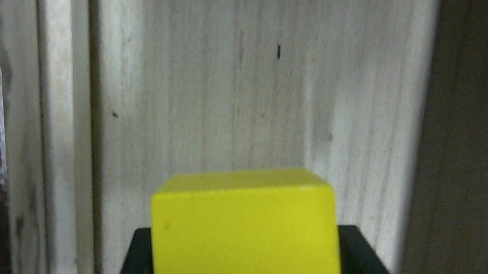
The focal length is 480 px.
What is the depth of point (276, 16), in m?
0.18
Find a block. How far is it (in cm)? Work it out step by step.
Position in the image: (245, 242)
Opposite edges: (153, 253), (338, 244)
Span in the image = sqrt((338 - 153)^2 + (253 - 244)^2) = 185 px
Real span ≈ 4.9 cm
Distance from the camera = focal length * real span / span in the image = 480 * 4.9 / 185 = 12.7 cm
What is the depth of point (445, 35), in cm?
18.9
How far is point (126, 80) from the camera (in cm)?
17.7
